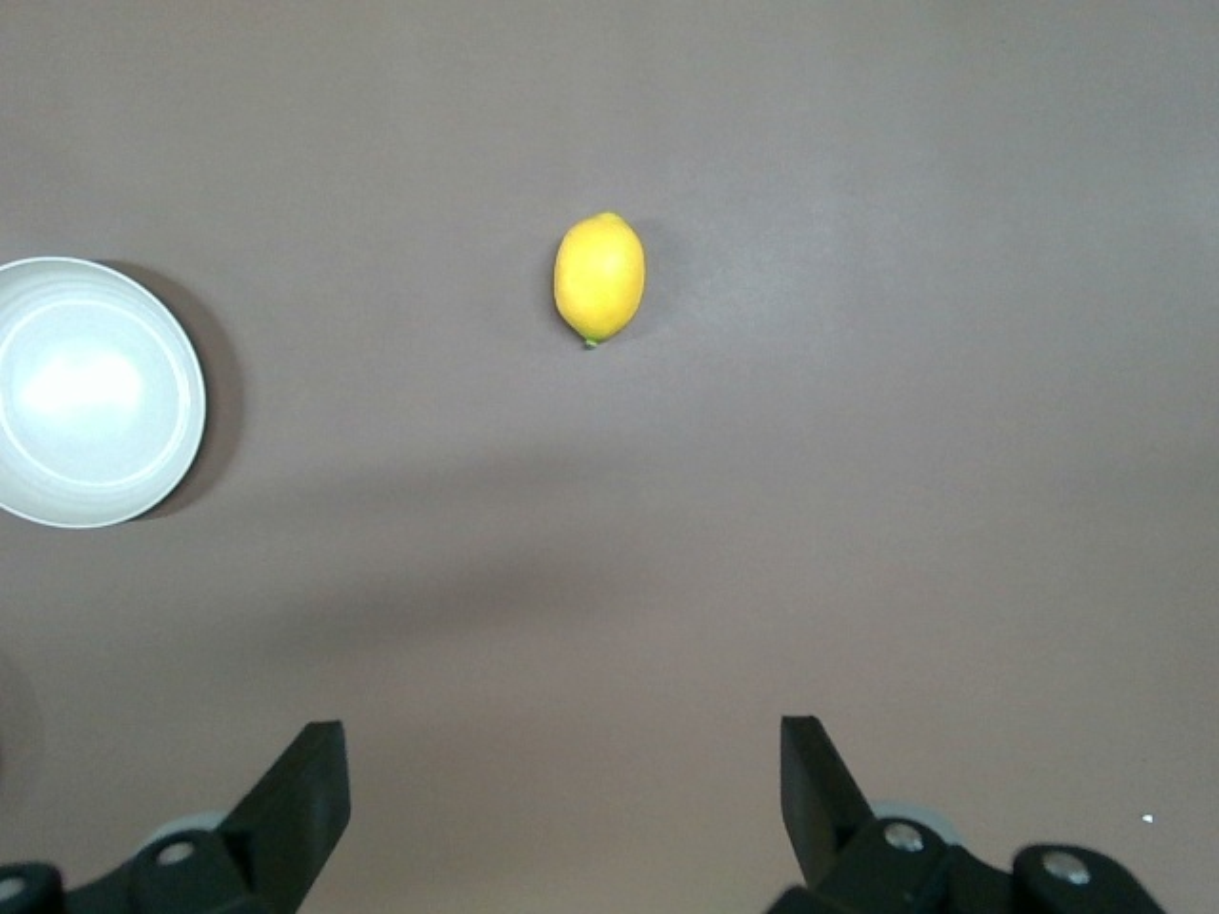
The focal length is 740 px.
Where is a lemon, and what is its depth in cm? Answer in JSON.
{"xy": [597, 278], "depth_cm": 50.0}
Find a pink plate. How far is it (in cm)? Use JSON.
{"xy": [86, 393], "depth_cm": 54.7}
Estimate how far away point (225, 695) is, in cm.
59.0
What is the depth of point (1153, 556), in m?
0.594
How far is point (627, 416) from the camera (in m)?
0.570
